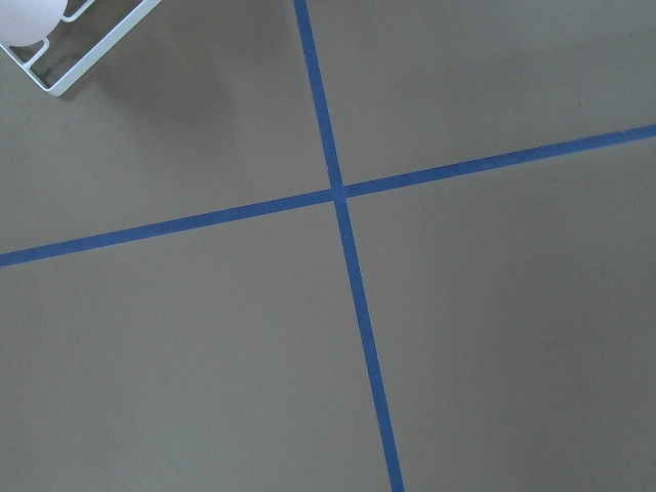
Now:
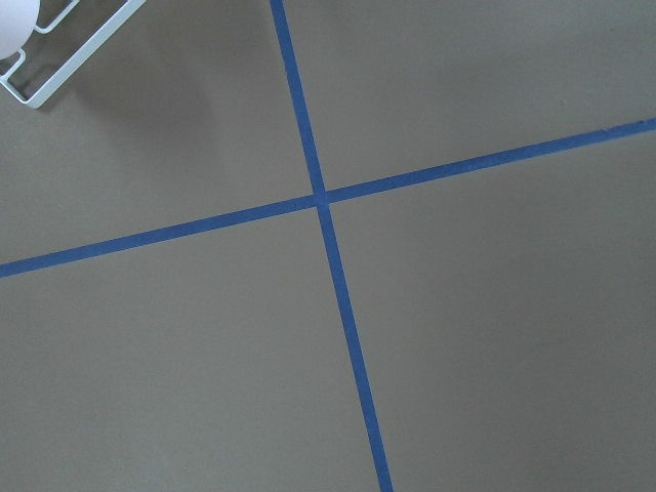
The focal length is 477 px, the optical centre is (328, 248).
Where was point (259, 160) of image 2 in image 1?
[278, 153]
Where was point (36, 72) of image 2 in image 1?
[58, 61]
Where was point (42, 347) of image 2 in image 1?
[55, 335]
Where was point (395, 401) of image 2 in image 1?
[407, 397]
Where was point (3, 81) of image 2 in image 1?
[26, 68]
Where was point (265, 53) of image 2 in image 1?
[287, 48]
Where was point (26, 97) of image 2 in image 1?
[48, 85]
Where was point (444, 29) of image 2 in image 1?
[464, 28]
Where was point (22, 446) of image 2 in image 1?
[31, 434]
